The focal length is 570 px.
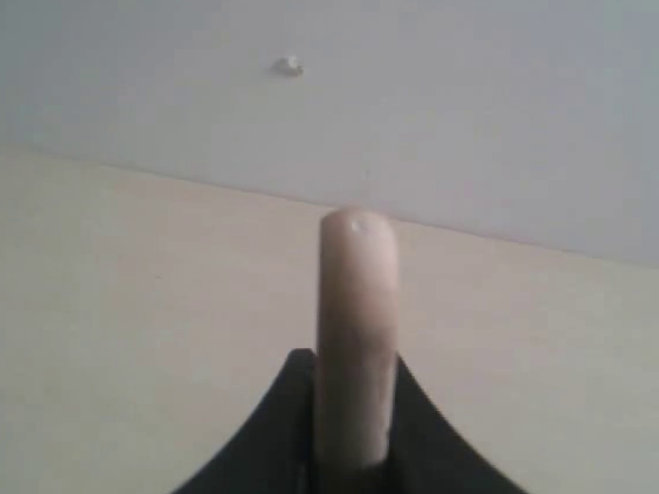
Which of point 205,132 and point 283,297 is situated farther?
point 205,132

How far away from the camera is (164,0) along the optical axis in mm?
463

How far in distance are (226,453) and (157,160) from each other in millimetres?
491

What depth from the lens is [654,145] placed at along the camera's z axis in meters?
0.503

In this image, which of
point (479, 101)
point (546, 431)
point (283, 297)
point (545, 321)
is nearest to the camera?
point (546, 431)

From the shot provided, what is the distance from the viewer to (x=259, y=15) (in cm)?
46.4

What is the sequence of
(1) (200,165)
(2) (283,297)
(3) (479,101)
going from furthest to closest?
(1) (200,165) → (3) (479,101) → (2) (283,297)

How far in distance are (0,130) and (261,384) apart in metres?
0.367

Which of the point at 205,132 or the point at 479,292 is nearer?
the point at 479,292

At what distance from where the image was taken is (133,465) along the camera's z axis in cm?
28.8

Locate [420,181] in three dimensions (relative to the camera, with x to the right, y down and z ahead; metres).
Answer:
(0.084, -0.061, 0.533)

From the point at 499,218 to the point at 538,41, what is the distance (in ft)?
0.540

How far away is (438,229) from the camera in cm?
55.1

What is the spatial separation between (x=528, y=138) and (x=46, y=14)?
16.47 inches

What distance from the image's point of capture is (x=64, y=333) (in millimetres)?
354

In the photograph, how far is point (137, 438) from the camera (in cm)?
30.1

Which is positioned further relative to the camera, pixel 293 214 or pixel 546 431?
pixel 293 214

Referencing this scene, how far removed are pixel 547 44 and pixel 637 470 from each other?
319 mm

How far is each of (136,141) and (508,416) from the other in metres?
0.388

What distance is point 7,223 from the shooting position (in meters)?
0.438

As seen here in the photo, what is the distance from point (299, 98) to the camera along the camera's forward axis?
19.60 inches

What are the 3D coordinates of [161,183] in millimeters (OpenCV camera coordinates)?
(-153, -58, 531)

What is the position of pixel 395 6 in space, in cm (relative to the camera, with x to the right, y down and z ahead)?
(5.2, -19.1, 45.5)
